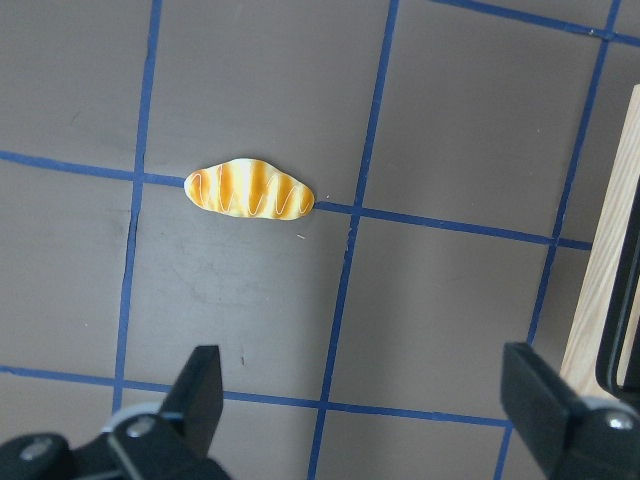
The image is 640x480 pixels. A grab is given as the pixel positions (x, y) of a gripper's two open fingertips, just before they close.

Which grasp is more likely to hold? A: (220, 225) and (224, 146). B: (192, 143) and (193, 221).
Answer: A

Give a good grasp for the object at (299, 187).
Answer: [[249, 225], [253, 148]]

